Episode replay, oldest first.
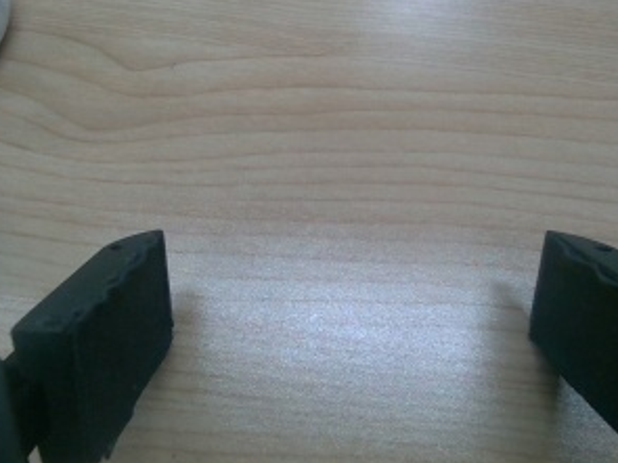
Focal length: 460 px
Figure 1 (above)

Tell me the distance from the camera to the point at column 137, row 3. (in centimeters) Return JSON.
{"value_cm": 15.7}

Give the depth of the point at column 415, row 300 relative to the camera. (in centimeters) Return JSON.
{"value_cm": 10.7}

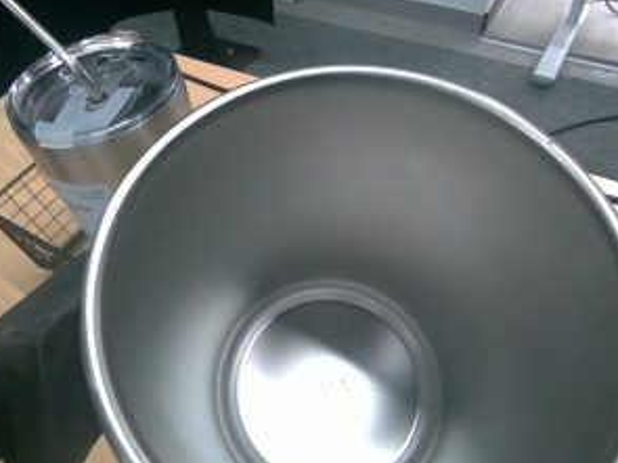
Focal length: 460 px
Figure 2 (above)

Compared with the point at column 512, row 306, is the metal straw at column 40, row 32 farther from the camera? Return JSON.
{"value": true}

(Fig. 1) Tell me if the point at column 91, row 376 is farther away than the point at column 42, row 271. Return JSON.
{"value": false}

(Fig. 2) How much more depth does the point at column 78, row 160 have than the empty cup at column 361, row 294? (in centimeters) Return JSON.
{"value_cm": 9.9}

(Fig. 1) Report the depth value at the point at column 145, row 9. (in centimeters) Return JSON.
{"value_cm": 15.5}

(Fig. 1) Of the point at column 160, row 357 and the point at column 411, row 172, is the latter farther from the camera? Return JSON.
{"value": true}

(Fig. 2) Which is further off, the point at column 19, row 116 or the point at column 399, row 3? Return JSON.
{"value": "point at column 399, row 3"}

